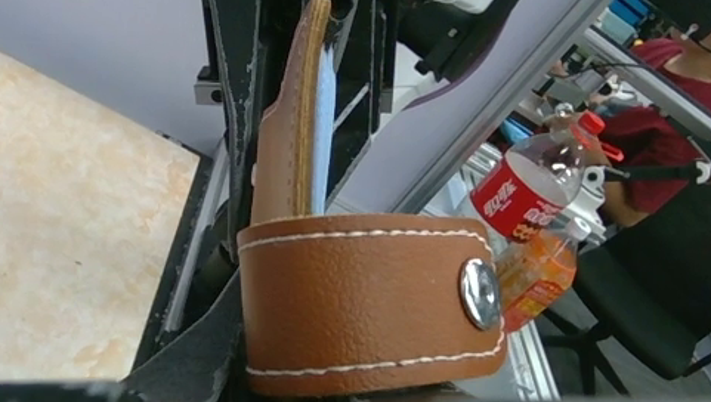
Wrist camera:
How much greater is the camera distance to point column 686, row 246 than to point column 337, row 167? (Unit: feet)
7.8 ft

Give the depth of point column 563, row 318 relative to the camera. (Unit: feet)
9.0 ft

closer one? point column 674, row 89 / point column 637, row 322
point column 674, row 89

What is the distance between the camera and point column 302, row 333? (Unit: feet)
0.3 ft

